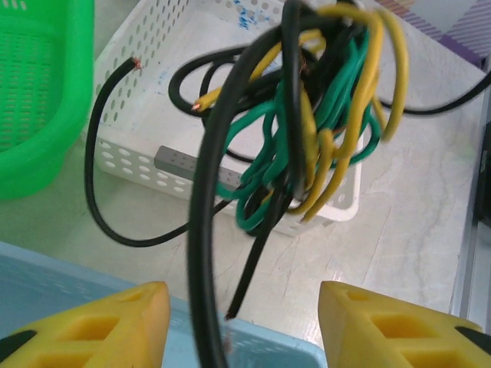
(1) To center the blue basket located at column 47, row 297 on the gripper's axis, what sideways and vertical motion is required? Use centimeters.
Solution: left by 13.5 centimeters; down by 8.8 centimeters
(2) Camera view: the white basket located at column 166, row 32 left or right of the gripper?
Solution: left
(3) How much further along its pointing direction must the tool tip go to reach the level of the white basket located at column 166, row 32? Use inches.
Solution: around 11.7 inches
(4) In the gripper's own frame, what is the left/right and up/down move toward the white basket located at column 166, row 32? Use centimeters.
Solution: left by 8.2 centimeters; up by 7.9 centimeters
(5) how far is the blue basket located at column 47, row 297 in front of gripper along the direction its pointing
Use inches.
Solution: around 3.3 inches
